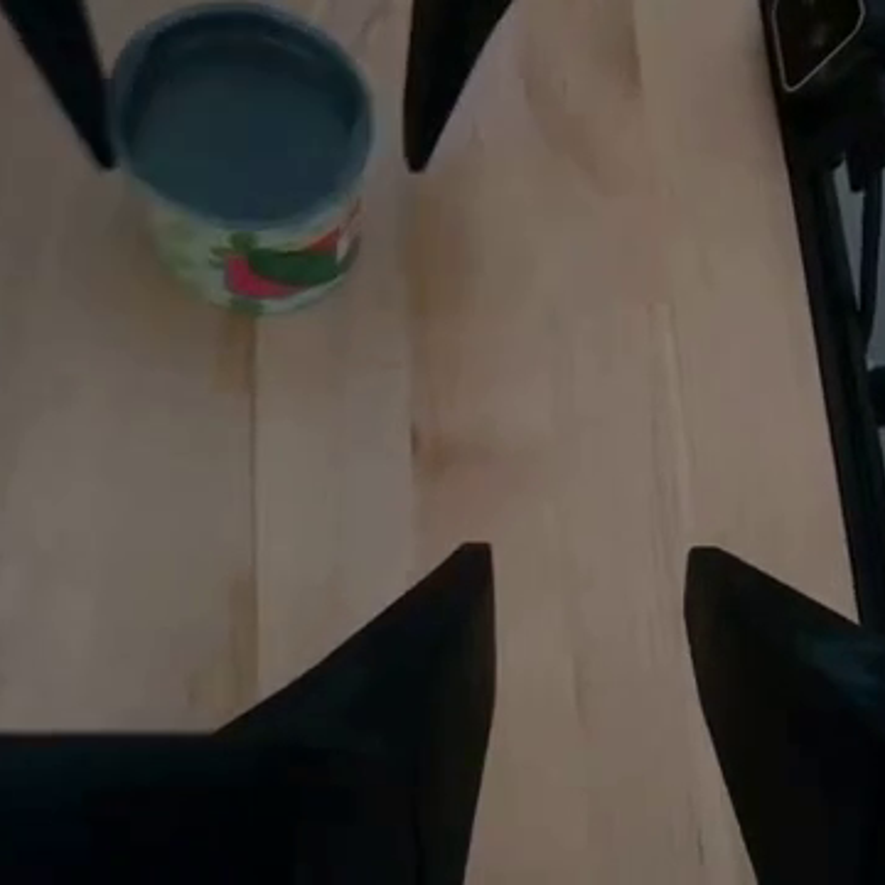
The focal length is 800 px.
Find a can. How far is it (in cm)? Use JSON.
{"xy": [237, 87], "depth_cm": 20.5}
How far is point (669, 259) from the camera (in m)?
0.29
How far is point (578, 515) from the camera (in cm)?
25.8
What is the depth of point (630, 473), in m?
0.27
